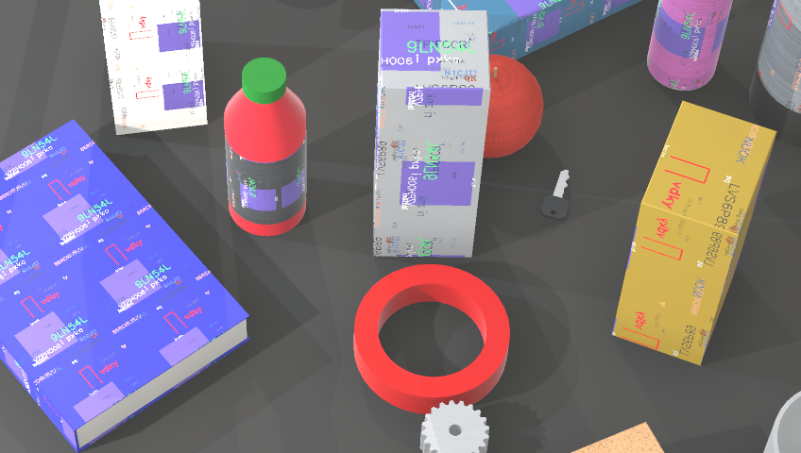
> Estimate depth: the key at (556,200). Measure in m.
1.62
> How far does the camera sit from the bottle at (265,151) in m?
1.51
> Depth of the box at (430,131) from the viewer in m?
1.46
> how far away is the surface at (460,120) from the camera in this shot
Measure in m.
1.45
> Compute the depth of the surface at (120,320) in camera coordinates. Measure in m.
1.51
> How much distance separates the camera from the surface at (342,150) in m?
1.64
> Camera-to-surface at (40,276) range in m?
1.53
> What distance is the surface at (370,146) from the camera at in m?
1.64
